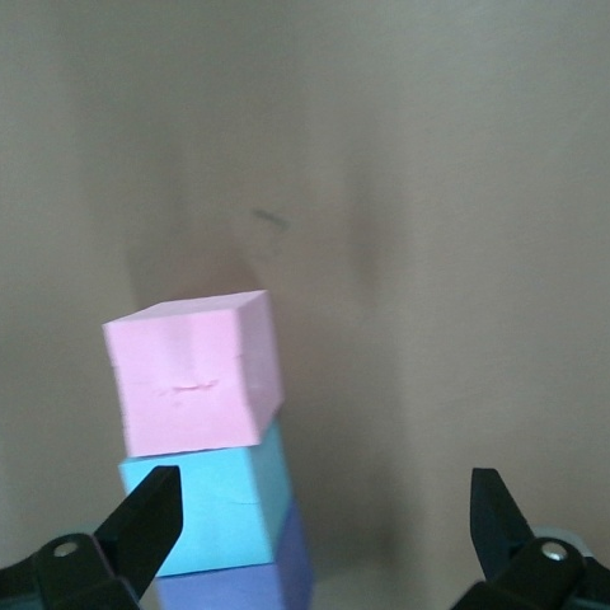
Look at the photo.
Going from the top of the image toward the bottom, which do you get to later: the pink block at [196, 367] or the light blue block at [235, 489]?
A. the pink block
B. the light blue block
B
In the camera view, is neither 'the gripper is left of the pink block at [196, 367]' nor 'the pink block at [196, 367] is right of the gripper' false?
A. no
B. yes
A
